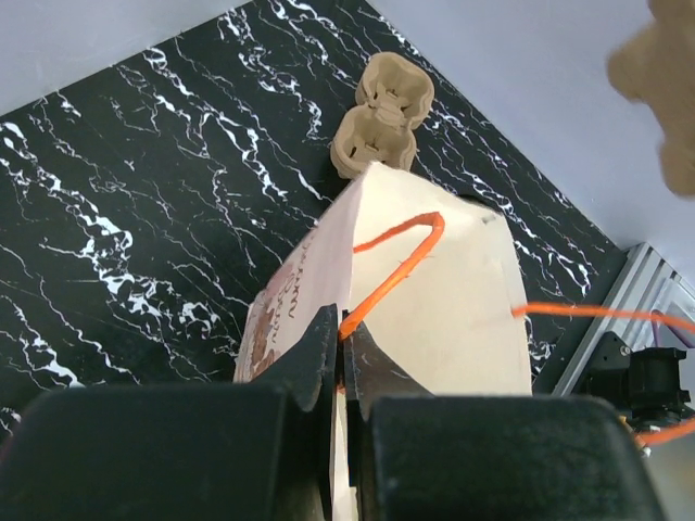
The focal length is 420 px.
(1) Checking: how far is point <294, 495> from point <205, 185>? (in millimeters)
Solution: 535
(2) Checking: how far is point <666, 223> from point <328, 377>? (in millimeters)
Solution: 832
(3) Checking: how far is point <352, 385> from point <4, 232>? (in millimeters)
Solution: 524
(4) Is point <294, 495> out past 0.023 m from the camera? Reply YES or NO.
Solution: YES
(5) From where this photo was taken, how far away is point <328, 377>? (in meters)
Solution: 0.09
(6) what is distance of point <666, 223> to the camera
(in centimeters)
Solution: 71
